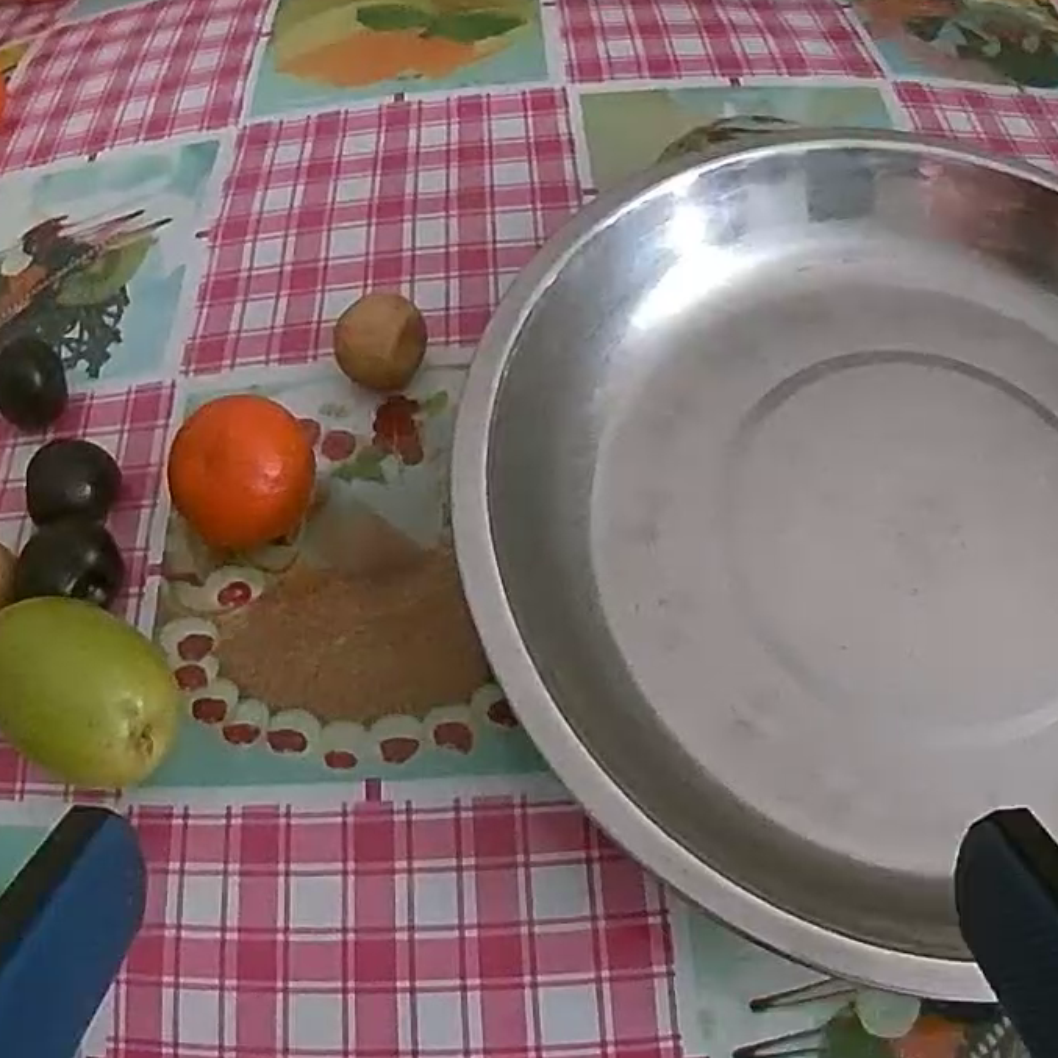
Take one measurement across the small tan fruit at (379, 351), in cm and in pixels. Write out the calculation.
Real span ≈ 2.6 cm
Edges: (379, 293), (379, 391)
Apparent span = 391 − 293 = 98 px
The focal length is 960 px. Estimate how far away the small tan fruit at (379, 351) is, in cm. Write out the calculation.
Distance = focal length × real span ÷ apparent span = 960 × 2.6 ÷ 98 = 25.5 cm
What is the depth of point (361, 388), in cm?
25.9
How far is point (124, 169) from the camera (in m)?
0.320
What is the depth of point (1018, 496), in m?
0.234
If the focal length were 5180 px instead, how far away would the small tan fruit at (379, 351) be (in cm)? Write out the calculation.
Distance = focal length × real span ÷ apparent span = 5180 × 2.6 ÷ 98 = 137.4 cm
